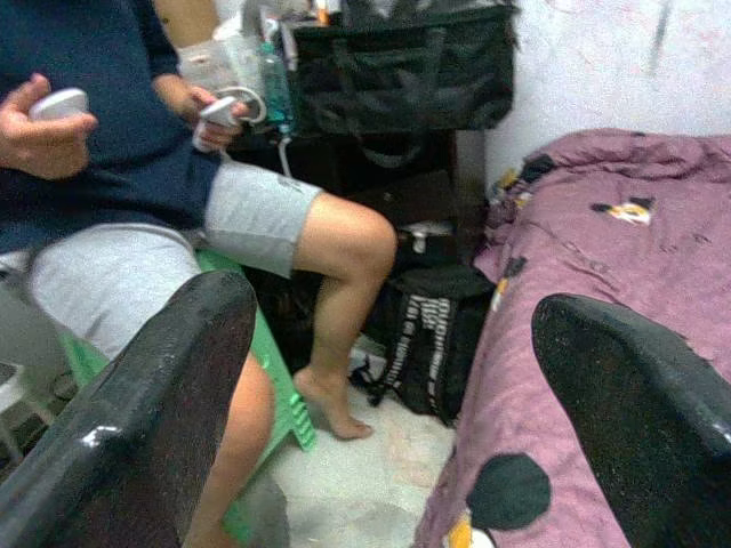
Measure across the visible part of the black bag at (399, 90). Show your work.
Actual span ≈ 45.9 cm
Endpoints: (295, 104), (512, 76)
Span in the image = √((512 − 295)² + (104 − 76)²) = 219 px
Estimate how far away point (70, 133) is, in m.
0.500
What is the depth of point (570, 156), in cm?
114.4
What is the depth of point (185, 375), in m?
0.066
